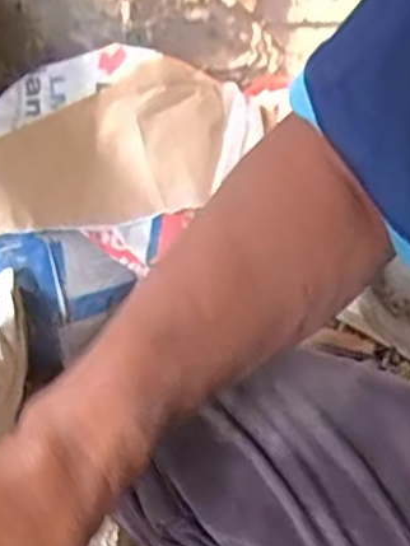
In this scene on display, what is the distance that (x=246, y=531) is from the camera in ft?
1.222

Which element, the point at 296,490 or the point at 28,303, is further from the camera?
the point at 28,303

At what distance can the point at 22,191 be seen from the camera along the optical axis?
2.746ft

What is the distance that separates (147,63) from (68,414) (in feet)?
2.429

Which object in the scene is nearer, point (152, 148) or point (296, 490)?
point (296, 490)

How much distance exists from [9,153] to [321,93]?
1.864ft

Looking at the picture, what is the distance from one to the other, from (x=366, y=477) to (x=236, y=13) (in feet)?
2.613

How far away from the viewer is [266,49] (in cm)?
107.4

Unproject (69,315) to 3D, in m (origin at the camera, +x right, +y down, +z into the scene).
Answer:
(-0.176, 0.055, 0.918)

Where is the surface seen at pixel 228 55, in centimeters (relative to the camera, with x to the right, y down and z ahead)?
(2.4, -28.8, 107.4)

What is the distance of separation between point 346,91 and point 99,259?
0.650m

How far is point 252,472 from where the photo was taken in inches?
15.05

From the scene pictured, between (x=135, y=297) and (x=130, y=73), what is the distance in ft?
2.192

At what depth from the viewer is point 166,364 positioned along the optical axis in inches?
11.32

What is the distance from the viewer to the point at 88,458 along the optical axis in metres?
0.259

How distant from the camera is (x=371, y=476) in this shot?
38.8 centimetres

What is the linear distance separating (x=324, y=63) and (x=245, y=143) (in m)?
0.615

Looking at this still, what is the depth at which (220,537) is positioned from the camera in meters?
0.375

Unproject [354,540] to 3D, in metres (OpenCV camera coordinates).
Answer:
(0.079, 0.141, 0.372)

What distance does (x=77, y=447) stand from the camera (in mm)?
261
